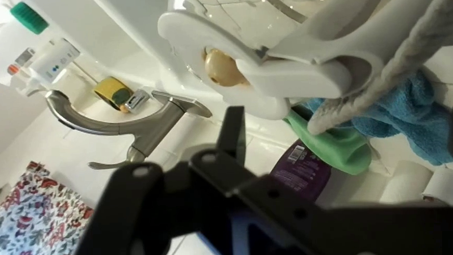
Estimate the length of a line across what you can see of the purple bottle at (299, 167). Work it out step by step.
Real size: about 8.7 cm
Edge pixels: (282, 155), (325, 185)
Apparent size = sqrt((325 - 282)^2 + (185 - 155)^2) = 52 px
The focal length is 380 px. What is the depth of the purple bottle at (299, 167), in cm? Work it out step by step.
Distance = focal length * real size / apparent size = 380 * 8.7 / 52 = 63.6 cm
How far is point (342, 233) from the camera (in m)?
0.076
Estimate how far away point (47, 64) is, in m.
1.141
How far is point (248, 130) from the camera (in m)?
0.803
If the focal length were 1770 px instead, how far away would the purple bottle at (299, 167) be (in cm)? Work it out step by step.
Distance = focal length * real size / apparent size = 1770 * 8.7 / 52 = 296.1 cm
